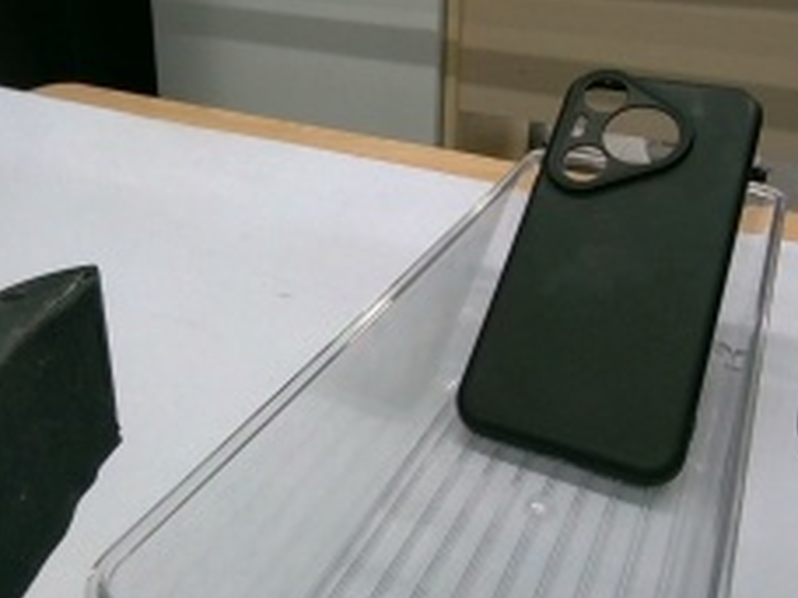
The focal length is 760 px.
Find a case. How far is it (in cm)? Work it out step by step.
Location: (614, 285)
Edges: (519, 231), (718, 298)
Size in pixels = sqrt((718 - 519)^2 + (298 - 231)^2) = 210 px
True size: about 7.4 cm
Distance from the camera = focal length * true size / size in pixels = 760 * 7.4 / 210 = 26.8 cm
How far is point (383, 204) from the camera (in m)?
0.453
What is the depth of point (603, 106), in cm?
31.5
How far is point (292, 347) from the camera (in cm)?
32.0
